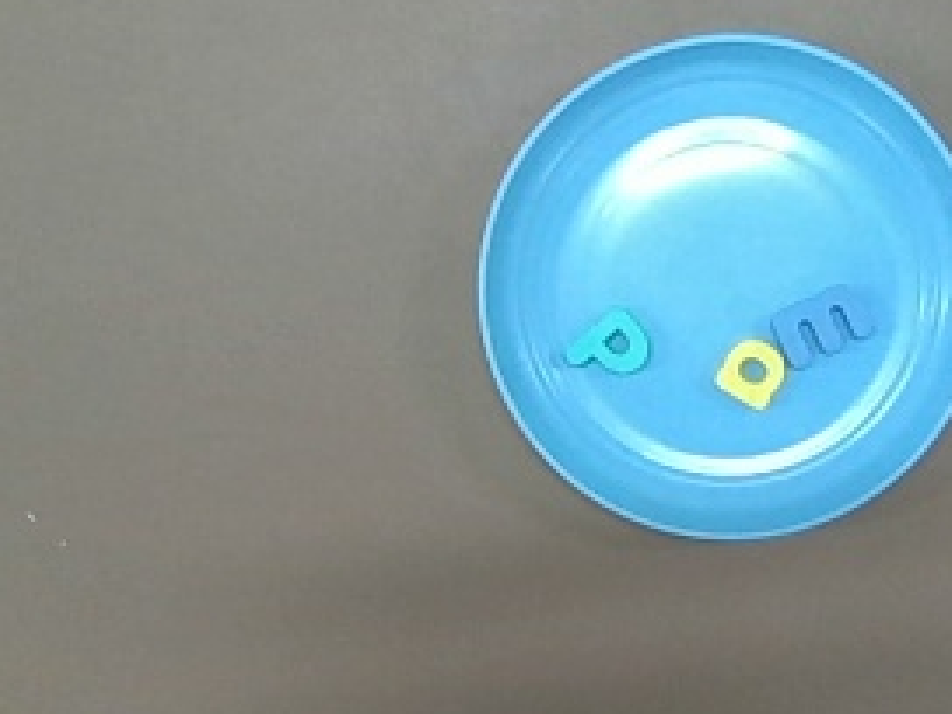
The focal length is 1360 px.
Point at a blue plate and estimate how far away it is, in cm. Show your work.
Location: (736, 260)
Edges: (733, 36), (733, 537)
Size in pixels = 537 - 36 = 501 px
True size ≈ 19.5 cm
Depth = focal length · true size / size in pixels = 1360 · 19.5 / 501 = 52.9 cm
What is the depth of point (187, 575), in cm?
57.8
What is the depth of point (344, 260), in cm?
56.0
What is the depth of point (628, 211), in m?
0.55
